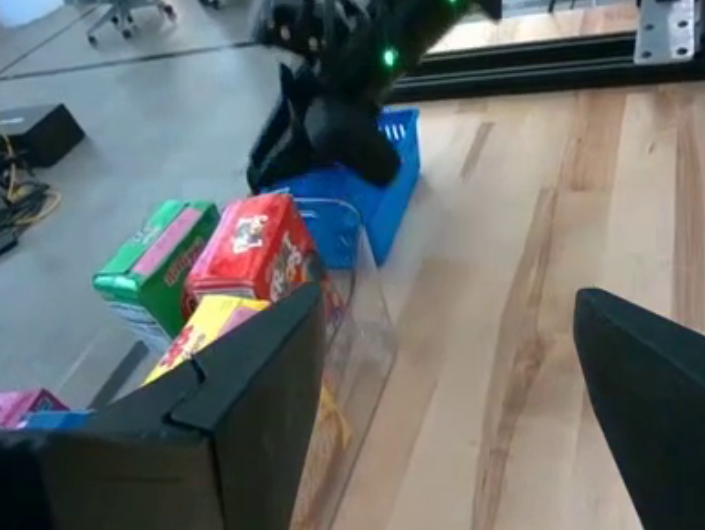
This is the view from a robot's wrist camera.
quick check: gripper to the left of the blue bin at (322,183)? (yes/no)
No
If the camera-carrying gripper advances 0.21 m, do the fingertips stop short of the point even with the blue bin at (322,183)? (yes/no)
Yes
